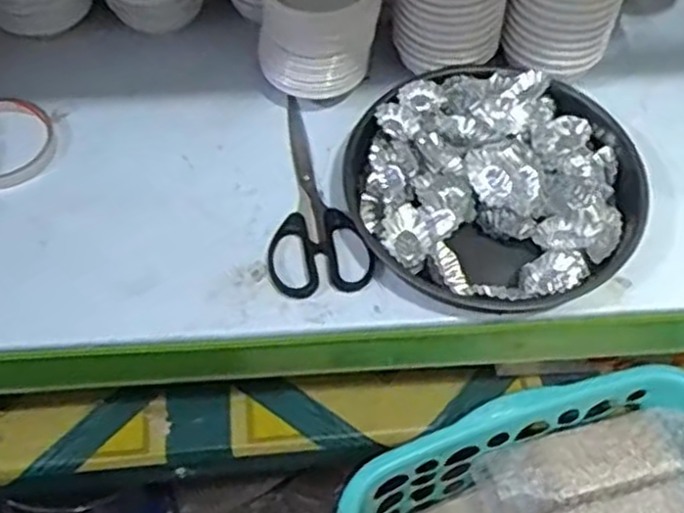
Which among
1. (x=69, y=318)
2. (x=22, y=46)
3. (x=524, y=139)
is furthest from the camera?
(x=22, y=46)

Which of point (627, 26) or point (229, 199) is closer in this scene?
point (229, 199)

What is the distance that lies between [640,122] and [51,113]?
1.580ft

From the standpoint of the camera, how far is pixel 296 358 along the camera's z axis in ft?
1.767

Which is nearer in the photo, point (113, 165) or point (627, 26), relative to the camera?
point (113, 165)

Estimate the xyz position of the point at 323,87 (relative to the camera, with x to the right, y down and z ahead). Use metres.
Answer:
(-0.015, -0.134, 0.610)

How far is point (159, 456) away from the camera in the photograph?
0.619m

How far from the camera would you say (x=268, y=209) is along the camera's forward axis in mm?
580

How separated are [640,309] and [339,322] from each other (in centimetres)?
21.4

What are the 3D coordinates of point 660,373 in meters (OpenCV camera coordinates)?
(0.251, 0.092, 0.604)

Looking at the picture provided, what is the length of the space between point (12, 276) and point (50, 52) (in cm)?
22.3

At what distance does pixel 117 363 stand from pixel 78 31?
305mm

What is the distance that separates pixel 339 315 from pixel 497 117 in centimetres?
19.9

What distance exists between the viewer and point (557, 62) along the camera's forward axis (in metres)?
0.623

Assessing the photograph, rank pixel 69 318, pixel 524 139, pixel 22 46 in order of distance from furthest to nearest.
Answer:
pixel 22 46, pixel 524 139, pixel 69 318

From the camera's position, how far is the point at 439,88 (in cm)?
60.8

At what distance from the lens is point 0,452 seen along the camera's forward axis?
0.612 metres

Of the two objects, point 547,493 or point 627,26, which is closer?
point 547,493

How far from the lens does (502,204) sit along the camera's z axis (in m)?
0.561

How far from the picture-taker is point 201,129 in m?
0.621

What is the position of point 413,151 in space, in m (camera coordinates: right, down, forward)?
(0.054, -0.080, 0.582)

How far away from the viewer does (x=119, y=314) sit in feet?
1.721

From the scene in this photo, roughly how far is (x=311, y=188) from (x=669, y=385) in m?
0.323
